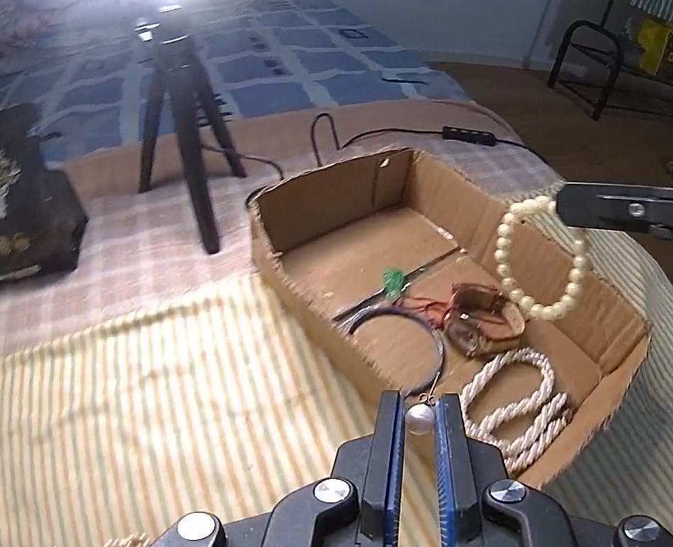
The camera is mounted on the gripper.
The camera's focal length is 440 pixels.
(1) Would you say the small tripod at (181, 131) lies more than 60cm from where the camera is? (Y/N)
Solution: N
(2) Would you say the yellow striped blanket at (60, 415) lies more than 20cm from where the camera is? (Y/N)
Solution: Y
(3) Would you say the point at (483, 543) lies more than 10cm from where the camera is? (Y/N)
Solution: N
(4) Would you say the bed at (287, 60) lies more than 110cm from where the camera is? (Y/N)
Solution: N
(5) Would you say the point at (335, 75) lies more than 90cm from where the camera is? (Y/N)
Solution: N
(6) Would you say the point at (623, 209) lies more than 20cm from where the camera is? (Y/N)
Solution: N
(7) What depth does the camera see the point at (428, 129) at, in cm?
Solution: 53.9cm
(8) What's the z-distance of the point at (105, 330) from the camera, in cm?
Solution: 28.9cm
